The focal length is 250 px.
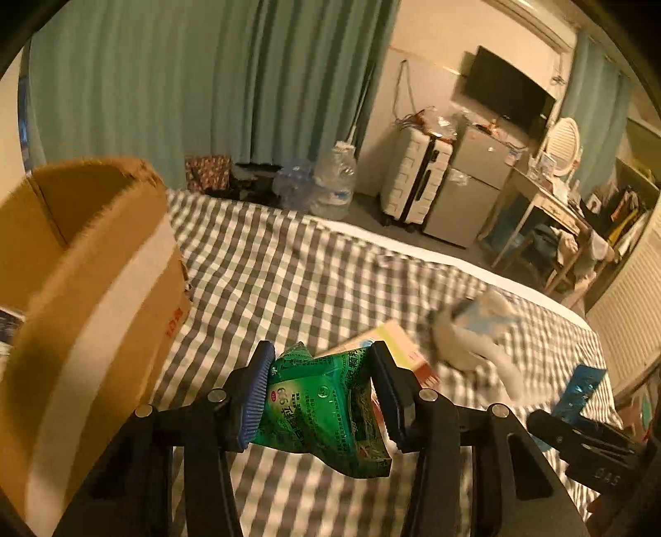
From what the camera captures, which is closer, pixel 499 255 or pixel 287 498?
pixel 287 498

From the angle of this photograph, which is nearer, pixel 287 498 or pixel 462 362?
pixel 287 498

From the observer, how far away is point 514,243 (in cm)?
137.5

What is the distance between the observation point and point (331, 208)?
1.400 metres

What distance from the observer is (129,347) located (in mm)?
111

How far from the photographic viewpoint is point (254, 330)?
8.44 inches

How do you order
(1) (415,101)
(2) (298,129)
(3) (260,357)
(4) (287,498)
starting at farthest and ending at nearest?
(2) (298,129), (1) (415,101), (4) (287,498), (3) (260,357)

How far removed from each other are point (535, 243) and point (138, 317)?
1.739 meters

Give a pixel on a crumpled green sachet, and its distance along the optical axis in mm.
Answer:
(326,409), 89 mm

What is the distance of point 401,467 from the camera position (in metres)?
0.153

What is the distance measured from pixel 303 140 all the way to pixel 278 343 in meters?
1.835

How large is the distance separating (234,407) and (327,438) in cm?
4.0

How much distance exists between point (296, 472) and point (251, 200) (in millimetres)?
1434

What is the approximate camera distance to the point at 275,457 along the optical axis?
0.151 metres

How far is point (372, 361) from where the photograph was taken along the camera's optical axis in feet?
0.341

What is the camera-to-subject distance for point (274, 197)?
1.440 metres

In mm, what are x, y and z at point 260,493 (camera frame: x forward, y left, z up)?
(128, 42, -148)

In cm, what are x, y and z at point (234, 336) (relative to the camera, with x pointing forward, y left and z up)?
(20.8, 7.4, -4.7)
